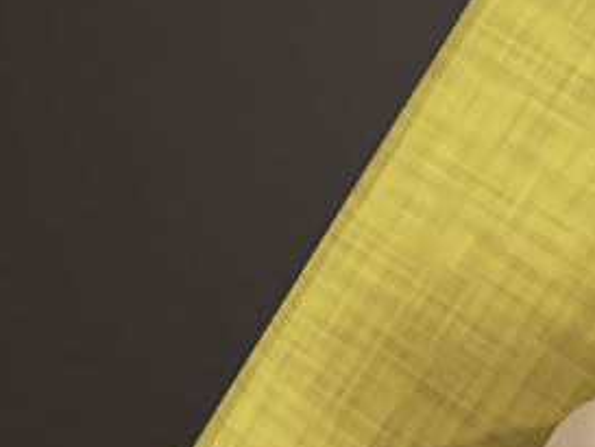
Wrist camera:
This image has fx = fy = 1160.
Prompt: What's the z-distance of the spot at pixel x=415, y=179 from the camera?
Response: roughly 5.2 inches

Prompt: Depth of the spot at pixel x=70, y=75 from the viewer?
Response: roughly 44.3 inches

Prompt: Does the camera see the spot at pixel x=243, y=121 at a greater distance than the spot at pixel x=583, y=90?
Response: yes

